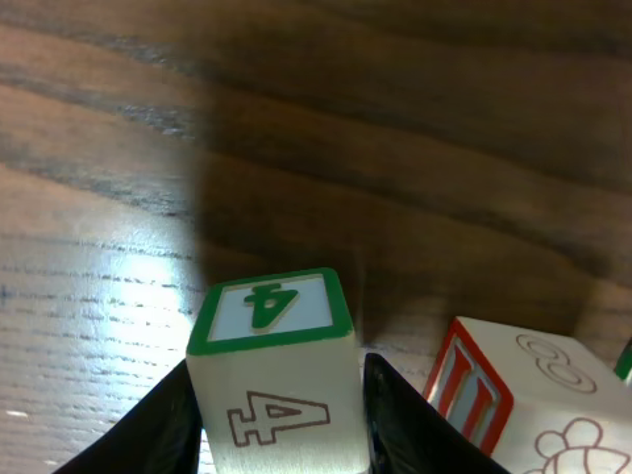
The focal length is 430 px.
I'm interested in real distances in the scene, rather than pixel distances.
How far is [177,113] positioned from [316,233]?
0.039 m

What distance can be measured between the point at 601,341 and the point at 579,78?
2.50 inches

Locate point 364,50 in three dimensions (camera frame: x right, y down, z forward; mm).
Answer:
(9, -37, 86)

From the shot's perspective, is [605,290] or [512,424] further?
[605,290]

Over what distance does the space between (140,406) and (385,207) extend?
63 mm

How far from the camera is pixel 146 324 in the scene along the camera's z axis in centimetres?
10.0

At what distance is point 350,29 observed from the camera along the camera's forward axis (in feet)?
0.276

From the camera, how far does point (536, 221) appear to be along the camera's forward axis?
100 mm

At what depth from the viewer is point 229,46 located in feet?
0.272

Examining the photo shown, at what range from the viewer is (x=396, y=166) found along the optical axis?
9.3 cm

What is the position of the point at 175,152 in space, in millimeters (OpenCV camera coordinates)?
(-30, -18, 88)

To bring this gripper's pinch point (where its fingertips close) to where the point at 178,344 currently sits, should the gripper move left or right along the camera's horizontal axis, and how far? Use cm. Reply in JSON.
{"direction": "left", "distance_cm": 2.5}

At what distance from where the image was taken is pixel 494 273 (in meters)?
0.103

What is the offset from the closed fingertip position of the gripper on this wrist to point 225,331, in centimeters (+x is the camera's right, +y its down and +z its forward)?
(-0.7, -1.7, -1.6)

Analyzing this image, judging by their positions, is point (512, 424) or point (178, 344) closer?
point (512, 424)

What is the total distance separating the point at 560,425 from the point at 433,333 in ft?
0.106

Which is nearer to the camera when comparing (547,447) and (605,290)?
(547,447)

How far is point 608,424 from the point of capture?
0.267 ft

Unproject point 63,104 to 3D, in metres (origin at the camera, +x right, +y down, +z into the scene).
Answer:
(-0.052, -0.027, 0.083)

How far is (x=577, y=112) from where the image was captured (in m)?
0.093

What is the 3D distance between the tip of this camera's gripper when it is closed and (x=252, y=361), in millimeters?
25

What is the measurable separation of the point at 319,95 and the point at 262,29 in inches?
0.66

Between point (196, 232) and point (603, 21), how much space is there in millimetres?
92

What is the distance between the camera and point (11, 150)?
85 millimetres
